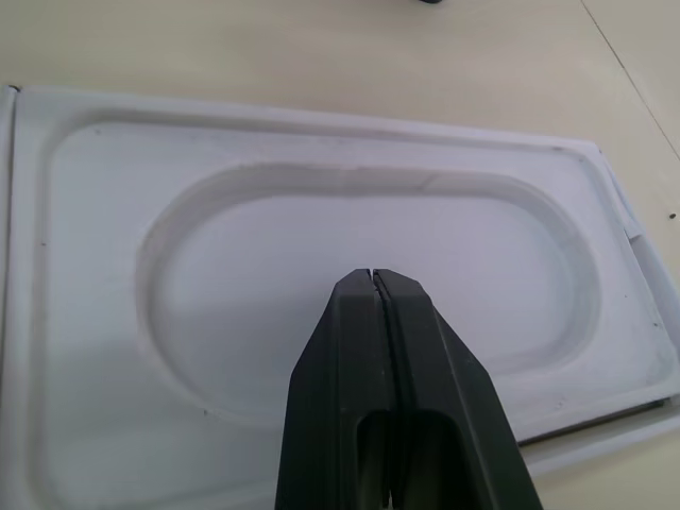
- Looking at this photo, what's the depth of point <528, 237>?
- 5.3 in
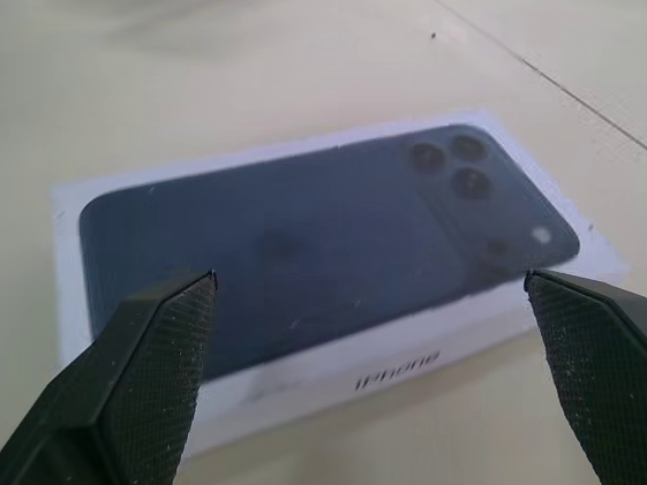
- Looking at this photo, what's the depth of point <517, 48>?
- 12.1 in
